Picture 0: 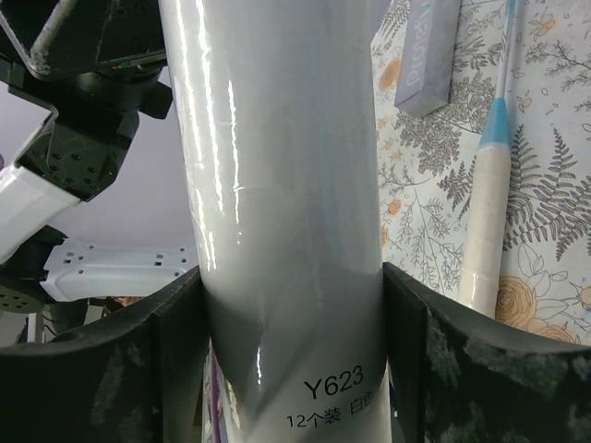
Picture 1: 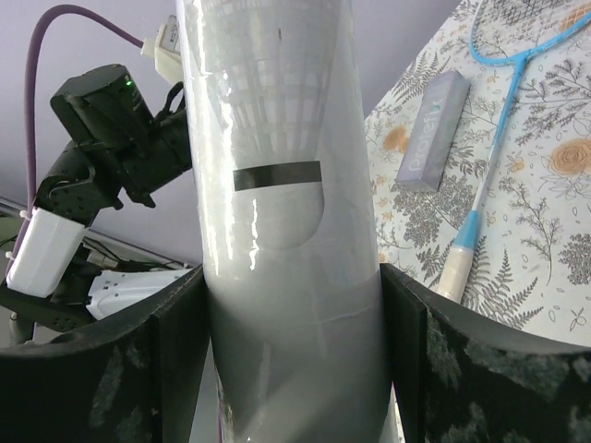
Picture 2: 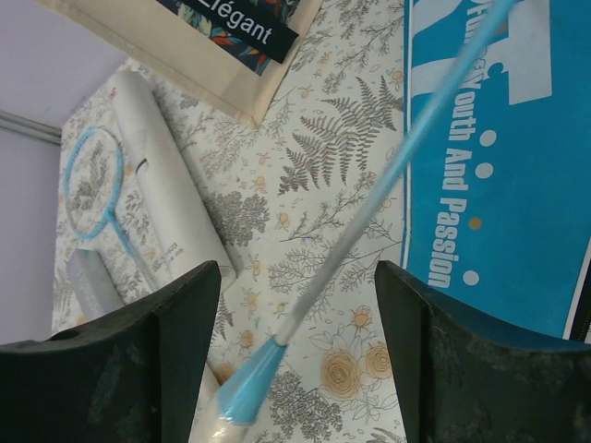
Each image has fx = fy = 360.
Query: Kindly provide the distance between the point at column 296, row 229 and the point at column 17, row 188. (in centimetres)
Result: Measured in 3D, the distance from the point at column 296, row 229 to the point at column 17, row 188 is 71.3 cm.
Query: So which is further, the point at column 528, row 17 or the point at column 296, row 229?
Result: Between the point at column 528, row 17 and the point at column 296, row 229, the one lying at greater depth is the point at column 296, row 229.
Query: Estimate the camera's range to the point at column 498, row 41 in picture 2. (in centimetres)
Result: From where the picture was taken, the point at column 498, row 41 in picture 2 is about 26.7 cm away.
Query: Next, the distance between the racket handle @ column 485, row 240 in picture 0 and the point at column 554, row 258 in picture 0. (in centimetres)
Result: As the crow flies, the racket handle @ column 485, row 240 in picture 0 to the point at column 554, row 258 in picture 0 is 4.3 cm.
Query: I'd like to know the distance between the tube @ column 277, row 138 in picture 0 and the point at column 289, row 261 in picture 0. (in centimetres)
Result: The straight-line distance between the tube @ column 277, row 138 in picture 0 and the point at column 289, row 261 in picture 0 is 3.2 cm.
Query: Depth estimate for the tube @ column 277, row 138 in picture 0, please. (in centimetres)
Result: The tube @ column 277, row 138 in picture 0 sits 9.1 cm from the camera.
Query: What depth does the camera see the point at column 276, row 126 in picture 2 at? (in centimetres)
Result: Along the camera's viewing axis, the point at column 276, row 126 in picture 2 is 41.6 cm out.
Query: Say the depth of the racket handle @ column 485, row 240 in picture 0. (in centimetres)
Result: From where the picture was taken, the racket handle @ column 485, row 240 in picture 0 is about 25.9 cm away.
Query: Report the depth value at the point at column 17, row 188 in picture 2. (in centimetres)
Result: As far as I can tell, the point at column 17, row 188 in picture 2 is 75.8 cm from the camera.
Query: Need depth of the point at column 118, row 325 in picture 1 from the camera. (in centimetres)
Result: The camera depth at the point at column 118, row 325 in picture 1 is 8.3 cm.
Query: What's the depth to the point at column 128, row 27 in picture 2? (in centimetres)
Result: The point at column 128, row 27 in picture 2 is at a depth of 31.6 cm.
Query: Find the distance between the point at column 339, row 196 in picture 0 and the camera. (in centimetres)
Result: The photo places the point at column 339, row 196 in picture 0 at a depth of 9.8 cm.
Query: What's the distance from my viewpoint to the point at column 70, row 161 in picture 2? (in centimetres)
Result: Seen from the camera, the point at column 70, row 161 in picture 2 lies at a depth of 75.7 cm.
